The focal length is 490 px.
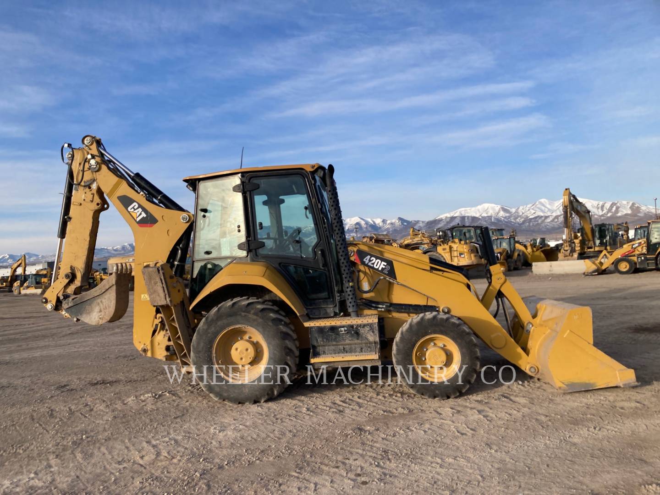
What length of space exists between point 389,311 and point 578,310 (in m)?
1.90

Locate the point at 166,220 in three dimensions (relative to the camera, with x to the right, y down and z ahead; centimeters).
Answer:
(-186, -31, 562)

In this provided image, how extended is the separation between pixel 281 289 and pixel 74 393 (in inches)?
115

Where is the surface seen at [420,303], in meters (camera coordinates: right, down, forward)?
(1.01, 0.62, 5.46)

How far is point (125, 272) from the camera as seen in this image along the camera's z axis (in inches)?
228

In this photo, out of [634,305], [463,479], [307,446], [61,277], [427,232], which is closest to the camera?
[463,479]

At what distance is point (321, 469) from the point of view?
3594 mm

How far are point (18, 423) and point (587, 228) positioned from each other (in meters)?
29.5

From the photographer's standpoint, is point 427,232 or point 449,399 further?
point 427,232

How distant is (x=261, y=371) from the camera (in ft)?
16.5

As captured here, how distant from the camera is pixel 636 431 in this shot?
13.0 feet

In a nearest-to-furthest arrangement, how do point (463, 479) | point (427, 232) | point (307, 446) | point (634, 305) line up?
1. point (463, 479)
2. point (307, 446)
3. point (634, 305)
4. point (427, 232)

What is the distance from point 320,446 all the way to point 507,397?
2.06m

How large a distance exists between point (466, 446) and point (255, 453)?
1.67m

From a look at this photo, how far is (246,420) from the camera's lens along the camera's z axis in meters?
4.59

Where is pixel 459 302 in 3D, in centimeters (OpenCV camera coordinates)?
(142, 60, 537)

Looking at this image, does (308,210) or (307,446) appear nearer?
(307,446)

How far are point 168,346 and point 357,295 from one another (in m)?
2.16

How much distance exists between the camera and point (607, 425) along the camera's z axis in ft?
13.5

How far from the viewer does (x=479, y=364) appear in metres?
4.88

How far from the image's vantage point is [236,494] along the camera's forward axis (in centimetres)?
329

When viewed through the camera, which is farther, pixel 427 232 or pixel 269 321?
pixel 427 232

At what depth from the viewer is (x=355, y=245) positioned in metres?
5.66
